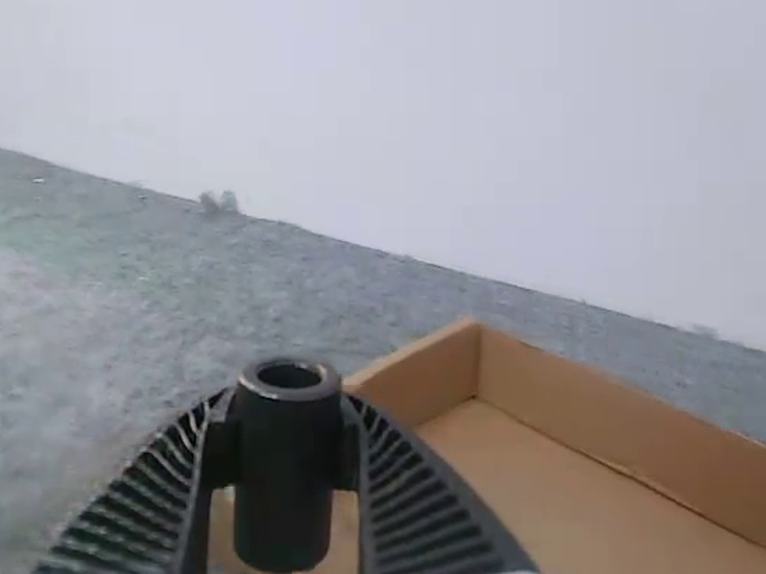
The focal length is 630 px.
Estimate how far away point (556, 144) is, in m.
0.397
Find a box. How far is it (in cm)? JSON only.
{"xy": [653, 428], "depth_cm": 25.1}
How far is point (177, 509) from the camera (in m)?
0.090
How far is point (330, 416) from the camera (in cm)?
11.5
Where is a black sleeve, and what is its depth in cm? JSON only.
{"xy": [284, 470], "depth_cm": 11.5}
